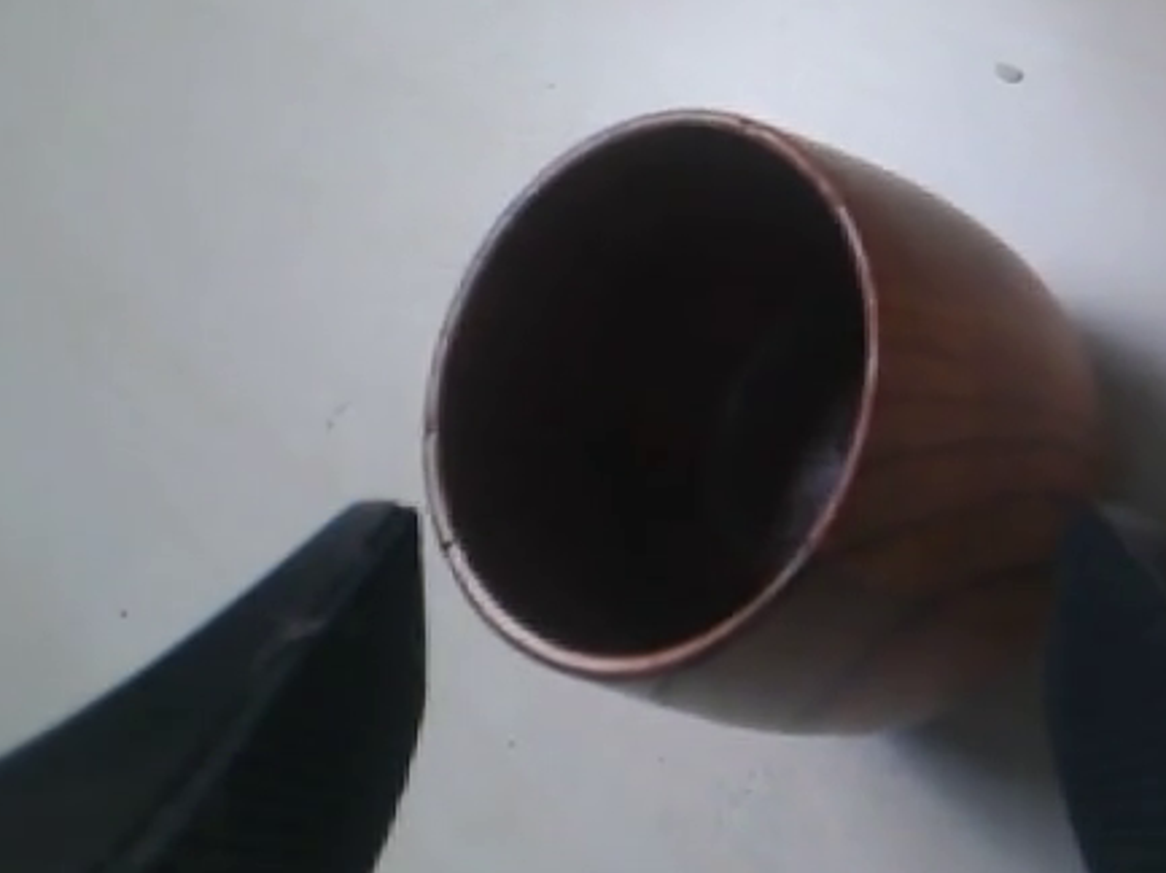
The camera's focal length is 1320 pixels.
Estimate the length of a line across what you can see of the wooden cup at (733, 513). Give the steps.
Real size ≈ 6.5 cm
Opposite edges: (667, 704), (856, 159)
Apparent size = sqrt((856 - 667)^2 + (704 - 159)^2) = 577 px
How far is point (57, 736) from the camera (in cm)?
7.8
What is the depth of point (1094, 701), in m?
0.107
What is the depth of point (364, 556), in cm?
10.2
